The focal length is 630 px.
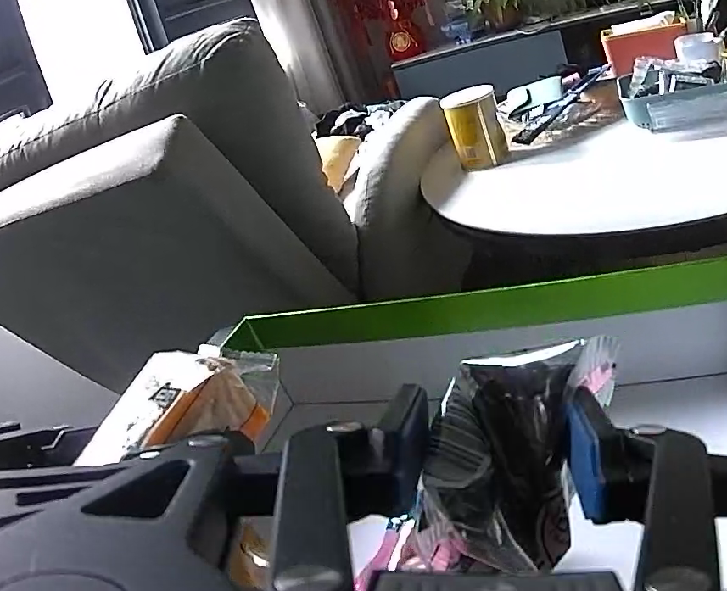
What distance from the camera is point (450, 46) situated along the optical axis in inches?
91.96

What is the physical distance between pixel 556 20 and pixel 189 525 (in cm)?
239.7

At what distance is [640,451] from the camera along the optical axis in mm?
89

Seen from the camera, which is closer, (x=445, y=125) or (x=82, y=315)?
(x=82, y=315)

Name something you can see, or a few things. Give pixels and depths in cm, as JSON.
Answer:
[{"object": "dark crinkled snack pouch", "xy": [502, 465], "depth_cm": 12.8}]

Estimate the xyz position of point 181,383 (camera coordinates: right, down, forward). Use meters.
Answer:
(-0.066, 0.032, 0.219)

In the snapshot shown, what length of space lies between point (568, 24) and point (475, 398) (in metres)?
2.293

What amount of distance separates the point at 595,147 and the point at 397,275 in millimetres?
346

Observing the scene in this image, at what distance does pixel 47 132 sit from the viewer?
68.7 centimetres

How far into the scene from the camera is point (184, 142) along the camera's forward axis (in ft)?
1.914

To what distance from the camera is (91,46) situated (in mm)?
1671

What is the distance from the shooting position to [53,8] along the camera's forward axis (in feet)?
4.997

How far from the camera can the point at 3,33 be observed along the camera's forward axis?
4.267 feet

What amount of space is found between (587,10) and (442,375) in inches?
89.37

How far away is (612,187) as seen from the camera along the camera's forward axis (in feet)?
2.397

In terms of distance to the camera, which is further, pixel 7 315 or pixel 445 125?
pixel 445 125

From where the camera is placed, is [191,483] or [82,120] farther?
[82,120]

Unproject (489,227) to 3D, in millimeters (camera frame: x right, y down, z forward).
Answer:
(155, -84, 771)
